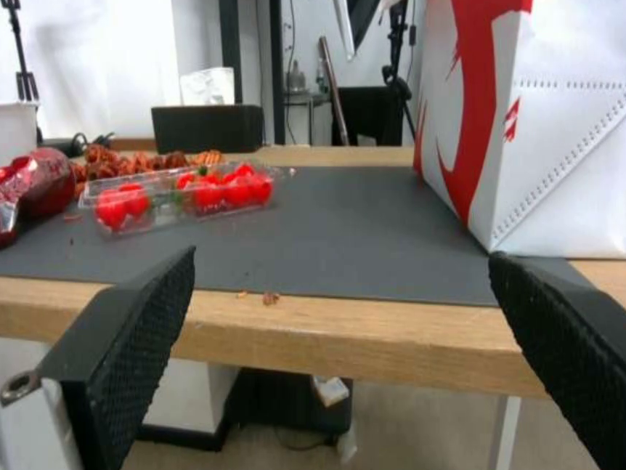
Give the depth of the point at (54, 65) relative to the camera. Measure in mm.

about 916 millimeters

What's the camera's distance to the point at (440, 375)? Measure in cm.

about 19.4 centimeters

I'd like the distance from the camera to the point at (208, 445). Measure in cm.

about 114.7 centimeters

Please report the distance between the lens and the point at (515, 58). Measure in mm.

about 244 millimeters

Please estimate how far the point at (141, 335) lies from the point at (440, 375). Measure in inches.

about 6.4 inches

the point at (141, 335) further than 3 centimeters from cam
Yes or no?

yes

